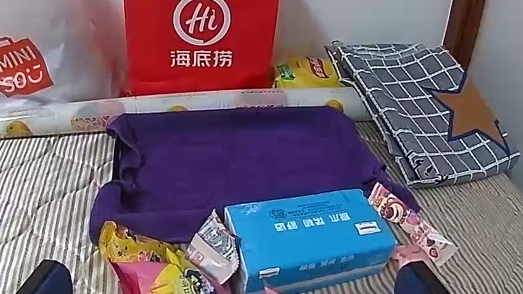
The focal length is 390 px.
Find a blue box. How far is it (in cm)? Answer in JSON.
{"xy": [308, 242], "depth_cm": 34.3}
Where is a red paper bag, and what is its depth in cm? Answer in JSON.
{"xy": [204, 19], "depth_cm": 54.7}
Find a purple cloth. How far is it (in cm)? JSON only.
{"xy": [241, 157], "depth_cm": 52.9}
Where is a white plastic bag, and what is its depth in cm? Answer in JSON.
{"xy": [15, 31], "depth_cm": 45.4}
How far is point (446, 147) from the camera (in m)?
0.544
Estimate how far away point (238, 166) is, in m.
0.514
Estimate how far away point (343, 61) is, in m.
0.620
